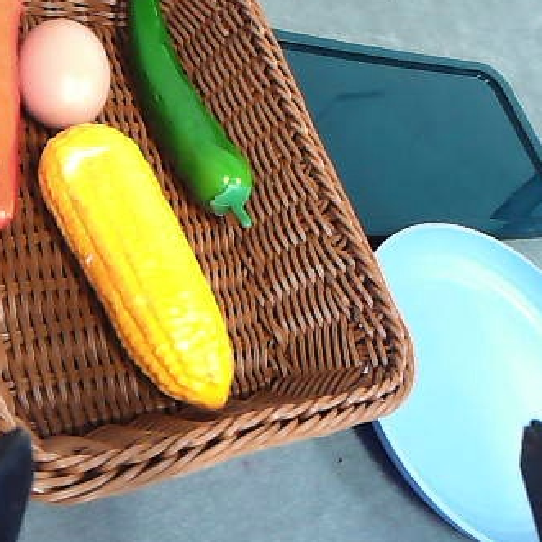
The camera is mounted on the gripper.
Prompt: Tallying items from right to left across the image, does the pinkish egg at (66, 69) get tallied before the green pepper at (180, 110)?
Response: no

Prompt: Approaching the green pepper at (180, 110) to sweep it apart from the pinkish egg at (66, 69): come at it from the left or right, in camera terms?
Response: left

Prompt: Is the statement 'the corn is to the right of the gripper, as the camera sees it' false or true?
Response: false

